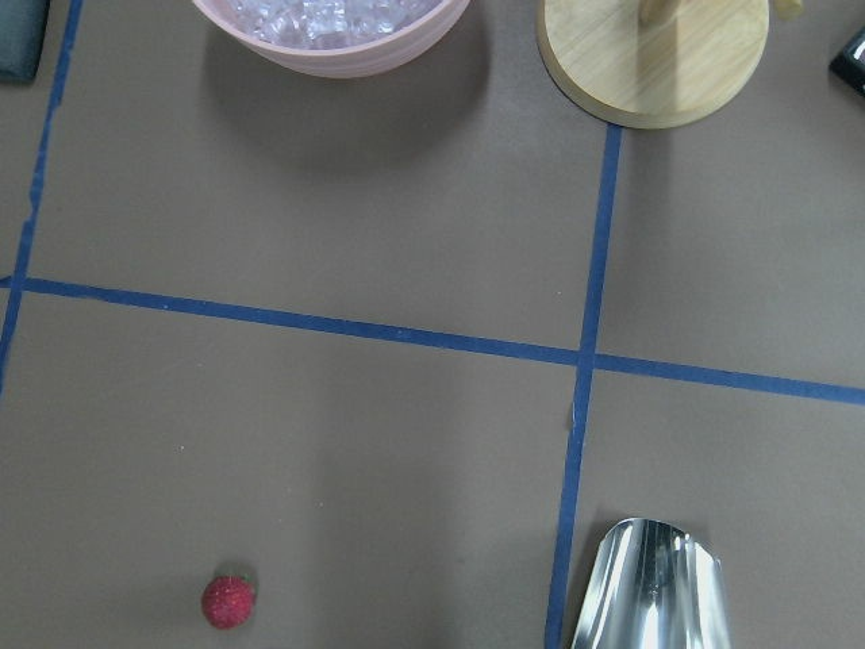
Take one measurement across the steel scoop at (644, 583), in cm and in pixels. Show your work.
True size ~ 7.9 cm
Endpoints: (589, 583), (722, 583)
Apparent size = 722 - 589 = 133 px
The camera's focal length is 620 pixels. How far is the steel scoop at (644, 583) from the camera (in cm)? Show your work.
Depth = focal length * true size / apparent size = 620 * 7.9 / 133 = 36.8 cm
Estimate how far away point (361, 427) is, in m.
0.412
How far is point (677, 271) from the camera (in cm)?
40.5
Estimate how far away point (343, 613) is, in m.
0.402
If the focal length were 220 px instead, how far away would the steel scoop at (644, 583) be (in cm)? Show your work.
Depth = focal length * true size / apparent size = 220 * 7.9 / 133 = 13.1 cm
